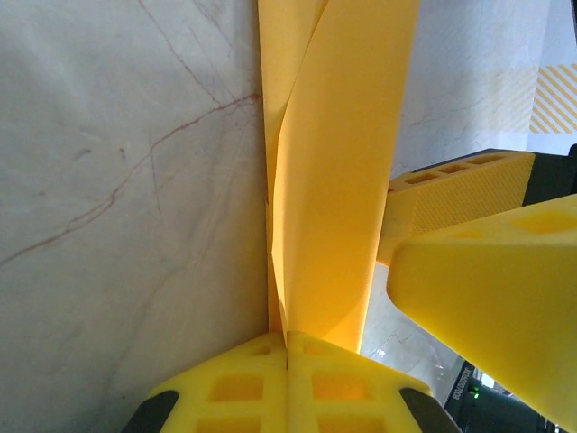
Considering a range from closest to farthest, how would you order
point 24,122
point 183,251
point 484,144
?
point 24,122
point 183,251
point 484,144

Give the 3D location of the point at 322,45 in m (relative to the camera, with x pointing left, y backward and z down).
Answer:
(-0.009, -0.083, -0.040)

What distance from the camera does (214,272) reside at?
7.5 centimetres

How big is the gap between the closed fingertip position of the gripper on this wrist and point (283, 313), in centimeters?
1.1

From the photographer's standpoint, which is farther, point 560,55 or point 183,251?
point 560,55

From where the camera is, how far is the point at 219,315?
78mm

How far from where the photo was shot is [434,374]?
26.2 cm

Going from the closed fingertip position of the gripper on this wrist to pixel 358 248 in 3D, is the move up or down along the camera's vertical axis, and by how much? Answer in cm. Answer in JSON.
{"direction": "up", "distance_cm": 2.6}

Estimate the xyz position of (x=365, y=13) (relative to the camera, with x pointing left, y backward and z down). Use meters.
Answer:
(-0.021, -0.089, -0.052)

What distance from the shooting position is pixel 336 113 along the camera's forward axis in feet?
0.29

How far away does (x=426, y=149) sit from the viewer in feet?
0.54

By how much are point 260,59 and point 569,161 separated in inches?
4.26

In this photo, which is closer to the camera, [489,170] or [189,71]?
[189,71]

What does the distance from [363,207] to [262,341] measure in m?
0.05

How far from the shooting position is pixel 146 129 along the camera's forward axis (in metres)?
0.06

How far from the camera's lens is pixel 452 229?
2.99 inches

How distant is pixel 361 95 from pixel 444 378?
0.29 metres

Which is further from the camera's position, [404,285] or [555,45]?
[555,45]

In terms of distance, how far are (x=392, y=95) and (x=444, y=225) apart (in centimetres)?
4.5

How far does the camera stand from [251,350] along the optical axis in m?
0.08

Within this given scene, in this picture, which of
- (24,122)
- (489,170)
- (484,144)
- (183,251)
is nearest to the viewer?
(24,122)

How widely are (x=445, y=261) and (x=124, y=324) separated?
6.1cm

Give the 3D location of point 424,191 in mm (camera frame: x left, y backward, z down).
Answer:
(-44, -112, -8)

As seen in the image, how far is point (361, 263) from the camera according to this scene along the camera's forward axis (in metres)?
0.10

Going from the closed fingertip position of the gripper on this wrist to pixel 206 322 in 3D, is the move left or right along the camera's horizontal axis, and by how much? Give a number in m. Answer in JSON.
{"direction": "left", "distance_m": 0.017}

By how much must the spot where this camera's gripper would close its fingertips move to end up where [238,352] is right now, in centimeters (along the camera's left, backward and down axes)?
(1.1, 1.5, -0.5)
